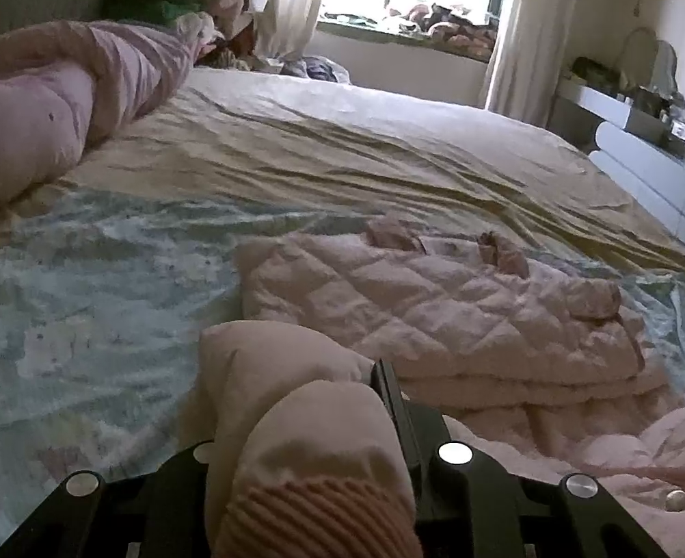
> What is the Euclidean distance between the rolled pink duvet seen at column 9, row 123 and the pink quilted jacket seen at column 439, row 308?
67.3 cm
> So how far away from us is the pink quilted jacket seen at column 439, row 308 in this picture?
38.7 cm
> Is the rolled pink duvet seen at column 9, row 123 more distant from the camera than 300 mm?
Yes
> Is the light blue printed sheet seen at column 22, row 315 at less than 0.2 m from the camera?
No
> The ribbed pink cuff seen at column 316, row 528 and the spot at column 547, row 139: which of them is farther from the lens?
The spot at column 547, row 139
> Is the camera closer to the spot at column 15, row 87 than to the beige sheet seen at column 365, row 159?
Yes
